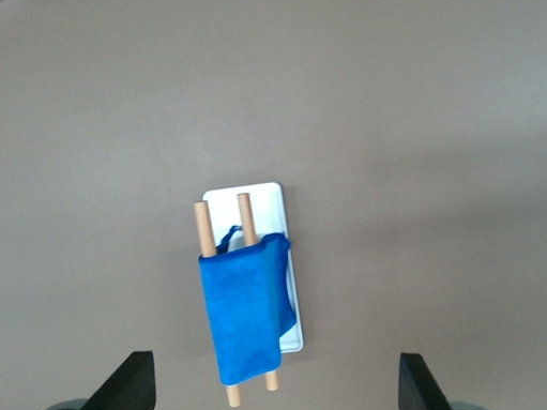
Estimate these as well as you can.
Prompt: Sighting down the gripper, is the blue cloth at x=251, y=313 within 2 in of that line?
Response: No

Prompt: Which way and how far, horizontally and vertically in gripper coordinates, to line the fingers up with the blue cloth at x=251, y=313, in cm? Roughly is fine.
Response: To line the gripper up with the blue cloth at x=251, y=313 in its own frame, it should move 5 cm left and 7 cm down.

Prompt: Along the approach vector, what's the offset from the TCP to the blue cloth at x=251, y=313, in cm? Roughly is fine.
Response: Measured along the approach axis, the fingertips are short of the blue cloth at x=251, y=313 by 30 cm.

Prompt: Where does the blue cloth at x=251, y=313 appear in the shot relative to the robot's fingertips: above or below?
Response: In the shot, the blue cloth at x=251, y=313 is above the robot's fingertips.

